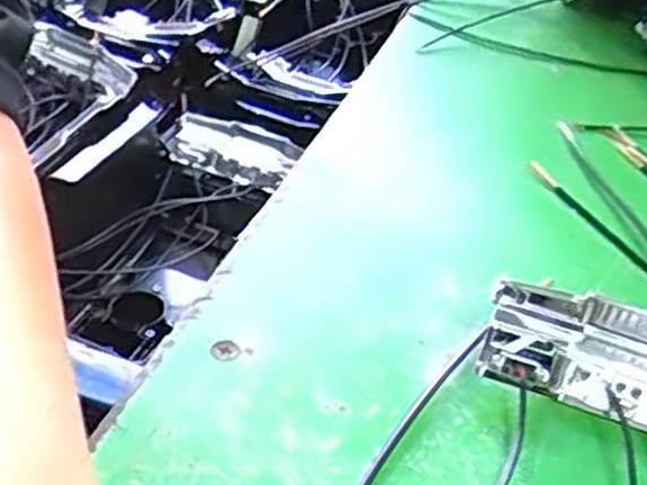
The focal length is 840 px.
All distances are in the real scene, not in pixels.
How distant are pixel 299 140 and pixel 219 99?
6.8cm

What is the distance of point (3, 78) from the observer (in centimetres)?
24.8

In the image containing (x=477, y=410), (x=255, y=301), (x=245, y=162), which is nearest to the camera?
(x=477, y=410)

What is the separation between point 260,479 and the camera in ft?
0.776

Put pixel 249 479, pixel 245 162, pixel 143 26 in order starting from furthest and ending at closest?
pixel 143 26 → pixel 245 162 → pixel 249 479

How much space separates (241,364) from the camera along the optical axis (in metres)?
0.271

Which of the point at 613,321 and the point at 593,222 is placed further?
the point at 593,222

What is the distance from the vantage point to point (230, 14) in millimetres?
629

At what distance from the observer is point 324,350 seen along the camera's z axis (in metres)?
0.280

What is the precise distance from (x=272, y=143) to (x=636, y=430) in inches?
13.96

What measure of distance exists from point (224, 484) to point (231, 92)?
1.266ft

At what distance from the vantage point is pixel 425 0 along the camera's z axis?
495mm

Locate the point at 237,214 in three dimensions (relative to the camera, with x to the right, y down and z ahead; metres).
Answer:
(-0.056, -0.019, 0.554)

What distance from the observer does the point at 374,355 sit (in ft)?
0.917

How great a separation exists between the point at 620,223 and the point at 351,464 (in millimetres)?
175

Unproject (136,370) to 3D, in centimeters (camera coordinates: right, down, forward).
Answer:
(-5.8, 4.0, 26.3)

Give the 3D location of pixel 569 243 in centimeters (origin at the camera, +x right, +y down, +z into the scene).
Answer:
(10.2, 0.0, 34.1)

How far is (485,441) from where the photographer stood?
254 mm

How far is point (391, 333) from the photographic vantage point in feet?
0.948

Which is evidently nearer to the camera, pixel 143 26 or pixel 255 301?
pixel 255 301

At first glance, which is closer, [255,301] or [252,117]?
[255,301]

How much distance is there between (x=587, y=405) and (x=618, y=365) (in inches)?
0.68
